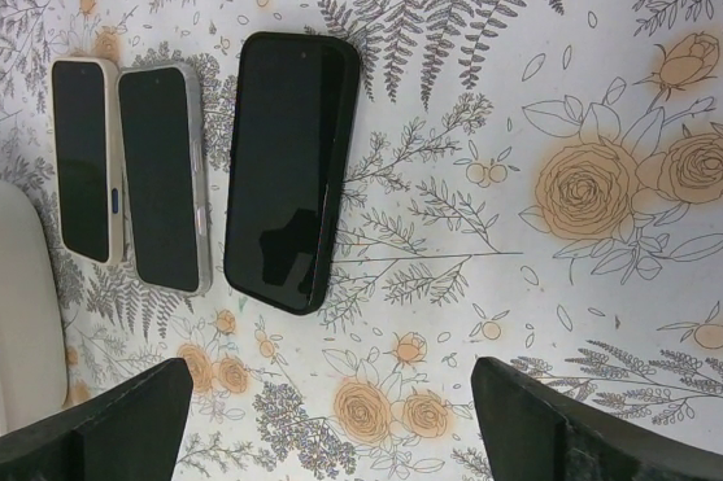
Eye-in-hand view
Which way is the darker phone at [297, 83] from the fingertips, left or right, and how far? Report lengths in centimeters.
About 1.7 centimeters left, I think.
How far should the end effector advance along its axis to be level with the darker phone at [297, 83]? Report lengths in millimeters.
184 millimeters along the approach axis.
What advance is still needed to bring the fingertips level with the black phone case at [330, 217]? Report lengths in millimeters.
Around 137 millimeters forward.
